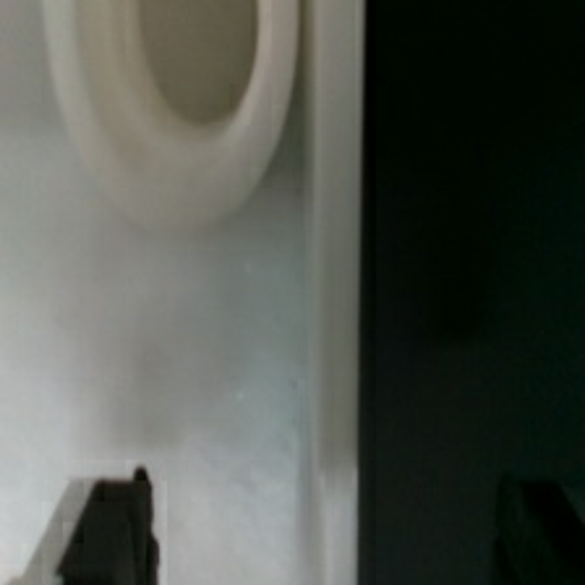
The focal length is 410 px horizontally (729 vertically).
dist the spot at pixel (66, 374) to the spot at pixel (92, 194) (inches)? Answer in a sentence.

It comes to 1.3 inches.

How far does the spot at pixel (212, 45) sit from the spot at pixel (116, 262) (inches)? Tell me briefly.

Around 1.8 inches.

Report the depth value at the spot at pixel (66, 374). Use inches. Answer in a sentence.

The spot at pixel (66, 374) sits about 5.0 inches away.

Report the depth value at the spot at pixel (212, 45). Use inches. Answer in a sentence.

It's roughly 4.4 inches from the lens.

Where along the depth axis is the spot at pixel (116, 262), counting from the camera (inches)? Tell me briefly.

About 4.8 inches.

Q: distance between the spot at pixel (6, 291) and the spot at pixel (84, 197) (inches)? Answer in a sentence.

I'd say 1.2 inches.

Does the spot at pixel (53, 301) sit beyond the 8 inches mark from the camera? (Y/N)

N

